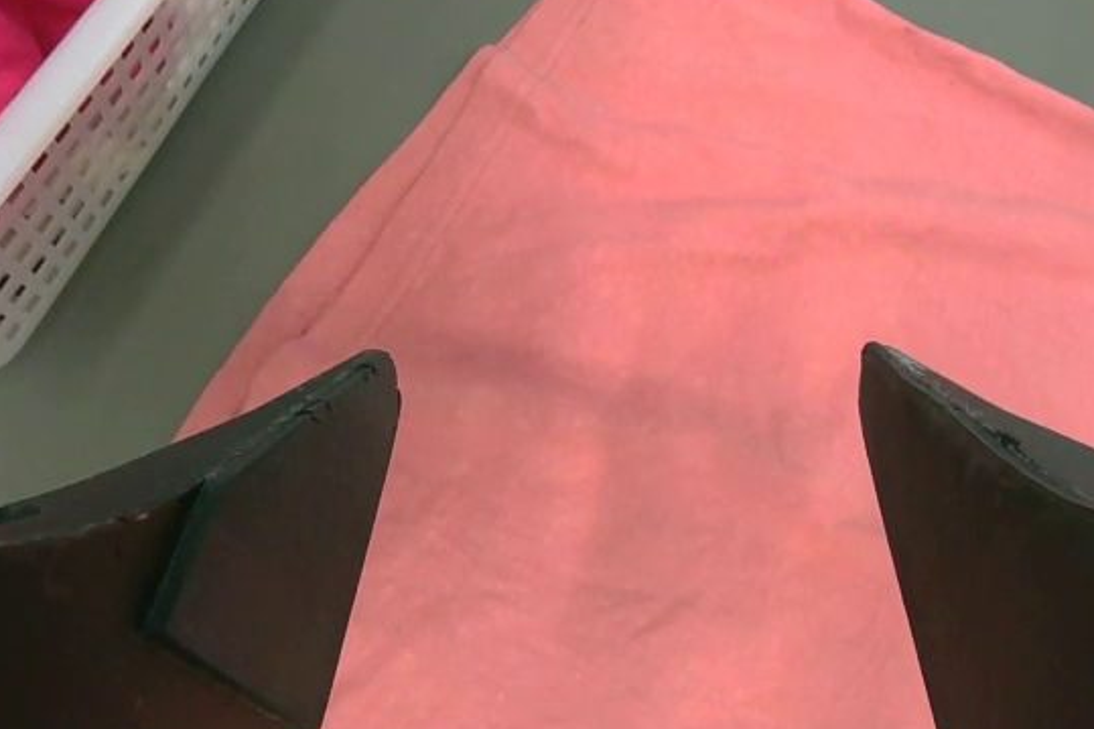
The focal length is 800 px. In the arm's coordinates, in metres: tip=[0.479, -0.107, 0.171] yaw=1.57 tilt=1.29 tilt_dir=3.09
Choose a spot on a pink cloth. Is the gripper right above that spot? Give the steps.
Pink cloth: at (715, 173)
Going straight down, the gripper lands at: (557, 483)
Error right in the picture ≈ 0.061 m
Error up in the picture ≈ 0.127 m
Picture right, in the arm's axes = (cos(yaw), sin(yaw)) = (cos(1.57), sin(1.57)) = (0.001, 1.000)
Picture up, in the arm's axes = (-sin(yaw), cos(yaw)) = (-1.000, 0.001)
Move = error right × picture right + error up × picture up = 0.061 × (0.001, 1.000) + 0.127 × (-1.000, 0.001) = (-0.127, 0.061) m
Goal = tip + move = (0.479, -0.107) + (-0.127, 0.061) = (0.352, -0.046) m
Distance to move = √((-0.127)² + 0.061²) = 0.141 m
Lined up (within 0.02 m)? 0.141 ≥ 0.02, so no
